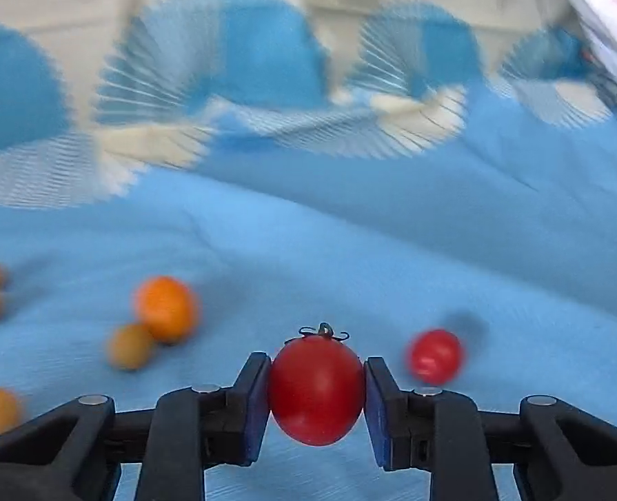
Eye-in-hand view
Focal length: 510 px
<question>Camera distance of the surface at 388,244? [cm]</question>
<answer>32.4 centimeters</answer>
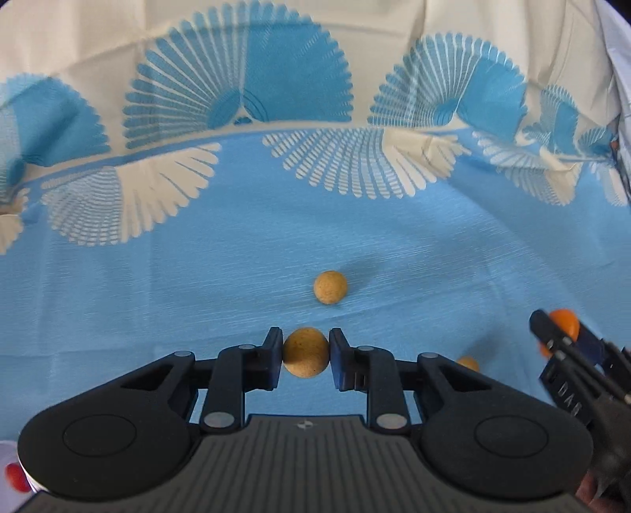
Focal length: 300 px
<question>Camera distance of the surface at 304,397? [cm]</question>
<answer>19.6 centimeters</answer>
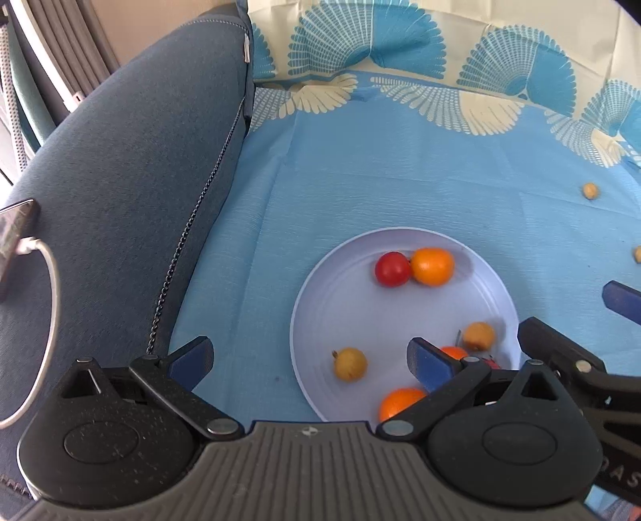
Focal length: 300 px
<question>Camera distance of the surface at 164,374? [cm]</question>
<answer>8.1 centimeters</answer>
